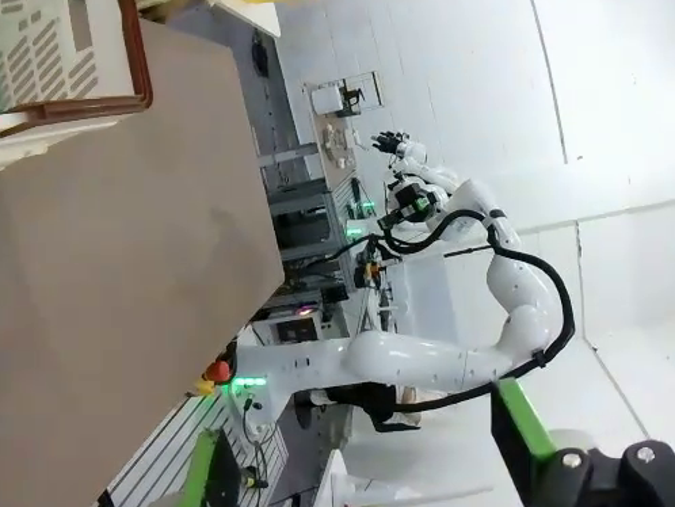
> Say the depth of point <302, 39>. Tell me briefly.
Close to 13.8 ft.
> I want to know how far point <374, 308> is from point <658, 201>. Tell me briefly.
Roughly 10.1 ft.
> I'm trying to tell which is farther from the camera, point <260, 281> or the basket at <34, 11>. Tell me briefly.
That would be point <260, 281>.
